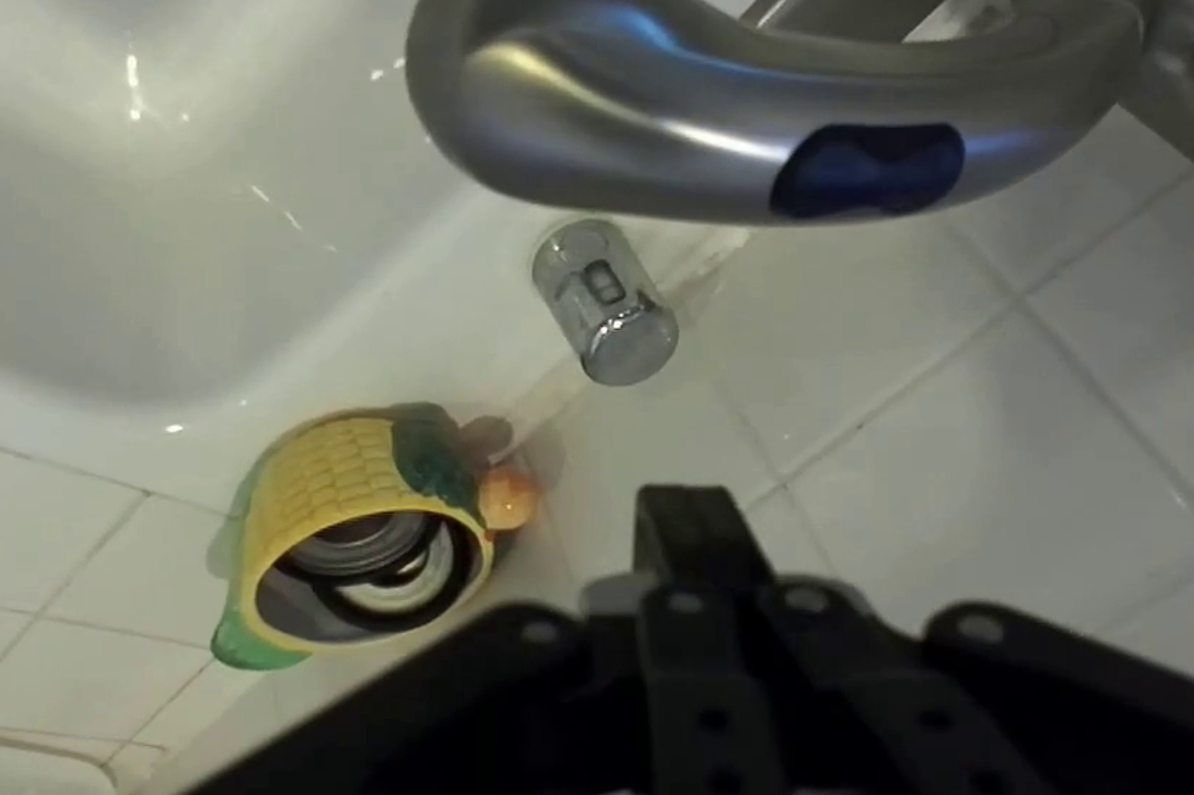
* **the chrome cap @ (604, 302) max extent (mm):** 73
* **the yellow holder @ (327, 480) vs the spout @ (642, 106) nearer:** spout
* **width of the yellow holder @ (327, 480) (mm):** 137
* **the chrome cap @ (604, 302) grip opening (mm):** 40
